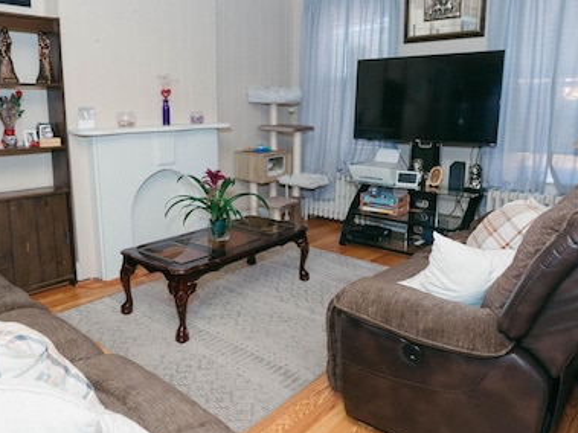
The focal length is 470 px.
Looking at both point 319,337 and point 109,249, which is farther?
point 109,249

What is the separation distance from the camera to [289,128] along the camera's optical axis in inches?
181

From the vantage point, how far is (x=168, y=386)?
1411 mm

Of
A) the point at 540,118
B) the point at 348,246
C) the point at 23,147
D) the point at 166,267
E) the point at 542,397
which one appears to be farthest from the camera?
the point at 348,246

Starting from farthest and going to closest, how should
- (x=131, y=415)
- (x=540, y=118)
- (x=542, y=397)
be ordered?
(x=540, y=118), (x=542, y=397), (x=131, y=415)

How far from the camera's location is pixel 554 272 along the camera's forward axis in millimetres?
1352

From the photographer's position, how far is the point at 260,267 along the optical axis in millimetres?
3735

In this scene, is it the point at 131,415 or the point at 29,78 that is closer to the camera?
the point at 131,415

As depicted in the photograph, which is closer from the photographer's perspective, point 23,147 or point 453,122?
point 23,147

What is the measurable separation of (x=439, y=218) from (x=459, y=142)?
0.70 metres

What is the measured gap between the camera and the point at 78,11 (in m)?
3.16

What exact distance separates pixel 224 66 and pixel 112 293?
243 cm

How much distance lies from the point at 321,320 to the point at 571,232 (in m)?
1.77

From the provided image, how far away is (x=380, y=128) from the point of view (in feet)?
14.2

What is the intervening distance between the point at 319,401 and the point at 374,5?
11.9 feet

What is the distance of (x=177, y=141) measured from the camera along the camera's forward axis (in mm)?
3794

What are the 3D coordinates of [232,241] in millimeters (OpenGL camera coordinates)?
(-361, -155, -2977)

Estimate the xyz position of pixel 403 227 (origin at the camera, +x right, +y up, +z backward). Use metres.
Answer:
(1.10, -0.10, -4.67)

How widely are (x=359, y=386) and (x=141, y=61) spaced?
2.93 meters

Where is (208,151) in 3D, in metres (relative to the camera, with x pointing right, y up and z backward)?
(-0.71, 0.57, -4.06)

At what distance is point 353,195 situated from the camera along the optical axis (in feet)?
16.1

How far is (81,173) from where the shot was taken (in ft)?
10.9

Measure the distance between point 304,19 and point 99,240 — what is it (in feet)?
10.2
